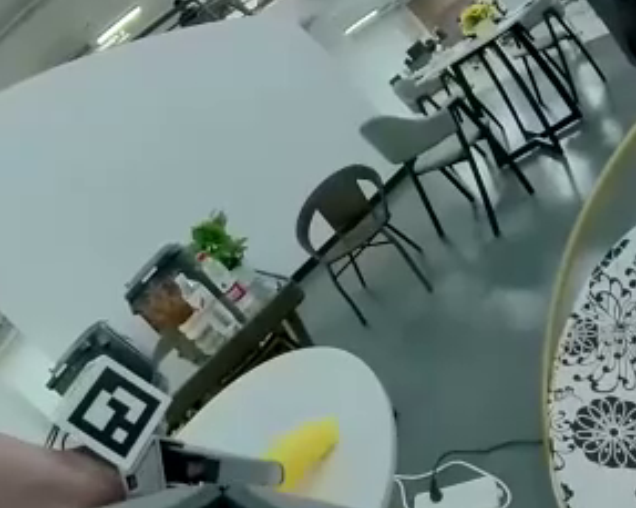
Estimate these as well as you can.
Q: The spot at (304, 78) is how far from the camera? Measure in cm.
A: It's roughly 313.1cm from the lens.
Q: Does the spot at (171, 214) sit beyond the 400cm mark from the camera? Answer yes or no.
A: No
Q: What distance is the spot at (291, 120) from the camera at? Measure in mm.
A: About 3069mm from the camera.
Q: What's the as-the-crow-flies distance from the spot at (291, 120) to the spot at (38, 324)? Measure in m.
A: Somewhere around 2.976m.
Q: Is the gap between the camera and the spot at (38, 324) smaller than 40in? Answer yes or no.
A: No
